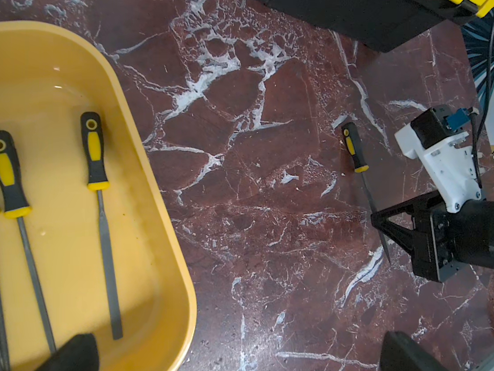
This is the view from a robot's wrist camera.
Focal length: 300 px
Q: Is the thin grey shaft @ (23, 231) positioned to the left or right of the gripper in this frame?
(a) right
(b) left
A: (b)
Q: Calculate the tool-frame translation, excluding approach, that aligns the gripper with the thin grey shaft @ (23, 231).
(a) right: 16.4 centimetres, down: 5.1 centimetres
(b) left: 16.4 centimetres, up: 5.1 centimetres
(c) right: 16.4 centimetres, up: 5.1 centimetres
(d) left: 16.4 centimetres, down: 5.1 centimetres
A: (d)
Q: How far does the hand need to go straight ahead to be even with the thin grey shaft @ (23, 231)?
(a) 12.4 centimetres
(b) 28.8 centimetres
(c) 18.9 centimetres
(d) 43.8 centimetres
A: (a)
